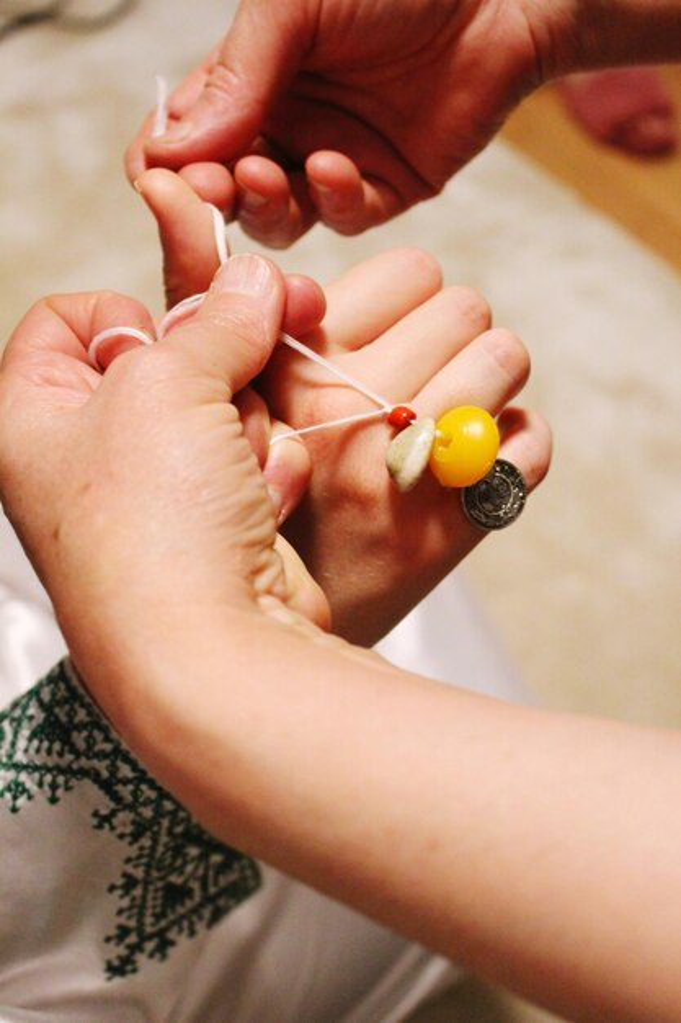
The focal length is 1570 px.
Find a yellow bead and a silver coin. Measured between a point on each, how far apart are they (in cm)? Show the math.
Yellow bead: pixel (464, 446), depth ~ 39.5 cm
Silver coin: pixel (495, 497), depth ~ 41.8 cm
Offset across the image ~ 1.6 cm
Depth offset = 41.8 - 39.5 = 2.3 cm
Straight-line distance = sqrt(offset across the image**2 + depth offset**2) = sqrt(1.6**2 + 2.3**2) = 2.8 cm
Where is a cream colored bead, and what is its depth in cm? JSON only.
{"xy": [410, 453], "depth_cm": 39.5}
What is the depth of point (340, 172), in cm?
46.5
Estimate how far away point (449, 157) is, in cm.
51.2
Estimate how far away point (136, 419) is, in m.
0.343
